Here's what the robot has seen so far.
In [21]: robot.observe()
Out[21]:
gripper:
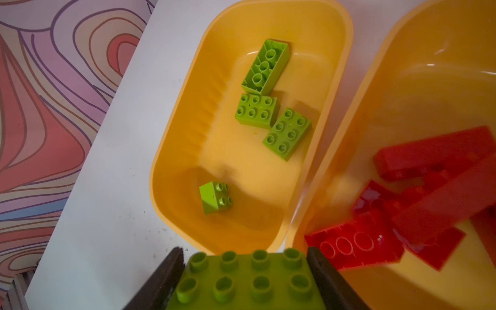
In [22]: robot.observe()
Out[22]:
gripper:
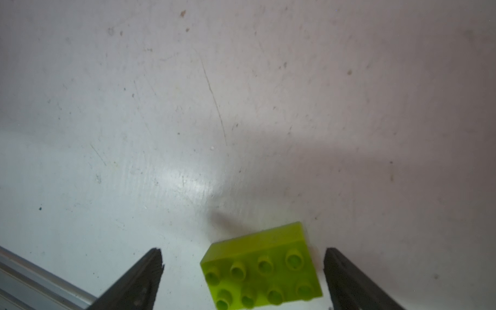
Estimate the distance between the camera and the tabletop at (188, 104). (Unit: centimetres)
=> 11.7
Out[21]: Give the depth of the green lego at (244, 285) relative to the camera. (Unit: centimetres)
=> 7.3
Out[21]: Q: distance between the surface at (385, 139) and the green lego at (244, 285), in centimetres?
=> 18.2
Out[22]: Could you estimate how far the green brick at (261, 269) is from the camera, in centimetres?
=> 10.0
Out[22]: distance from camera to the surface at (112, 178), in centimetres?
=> 13.6
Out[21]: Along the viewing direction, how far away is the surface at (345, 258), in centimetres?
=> 15.0
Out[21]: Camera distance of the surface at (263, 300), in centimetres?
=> 6.7
